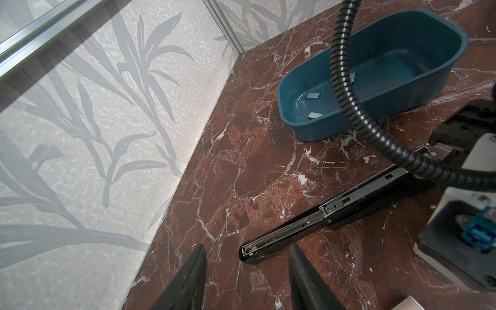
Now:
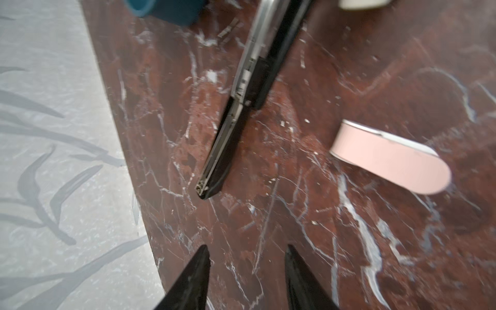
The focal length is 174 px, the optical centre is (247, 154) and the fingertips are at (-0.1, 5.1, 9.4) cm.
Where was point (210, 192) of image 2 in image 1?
[251, 260]
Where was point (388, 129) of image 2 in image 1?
out of view
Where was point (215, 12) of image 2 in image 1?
[327, 147]
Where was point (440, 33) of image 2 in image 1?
out of view
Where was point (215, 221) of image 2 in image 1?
[231, 288]
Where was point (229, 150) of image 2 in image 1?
[289, 241]
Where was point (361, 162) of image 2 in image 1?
out of view
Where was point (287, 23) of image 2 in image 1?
[383, 195]
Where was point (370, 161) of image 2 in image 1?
out of view
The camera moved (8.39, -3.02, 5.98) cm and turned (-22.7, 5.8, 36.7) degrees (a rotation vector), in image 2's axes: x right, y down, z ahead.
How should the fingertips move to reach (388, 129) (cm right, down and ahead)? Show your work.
In image 1: out of view, so can't triangulate
Estimated depth ~ 13.6 cm
Right of the camera ~ 11.0 cm
Down from the camera ~ -1.8 cm
From the fingertips = (right, down, depth) - fingertips = (11.0, -1.8, 13.6) - (-0.1, 5.1, 9.4) = (11.1, -6.9, 4.2) cm
Would closing now pinch that exact spot? no
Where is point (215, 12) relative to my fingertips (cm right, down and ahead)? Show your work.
In image 1: (327, 147)
Lens distortion: small
Corrected for the turn = (327, 147) rotated by (22.7, -5.8, -36.7) degrees = (273, 30)
Disparity in x = 273 - 215 = 58 px
Pixels from centre = 273 - 247 = 26 px
Depth = (focal length * move right - pixels from centre * move ahead) / disparity = (174 * 8.39 - 26 * 5.98) / 58 = (1459.86 - 155.48) / 58 = 1304.38 / 58 = 22.5 cm
Right of the camera ~ -4.1 cm
Down from the camera ~ -17.1 cm
From the fingertips = (right, down, depth) - fingertips = (-4.1, -17.1, 22.5) - (-0.1, 5.1, 9.4) = (-4.0, -22.2, 13.1) cm
Would closing now pinch that exact spot? no
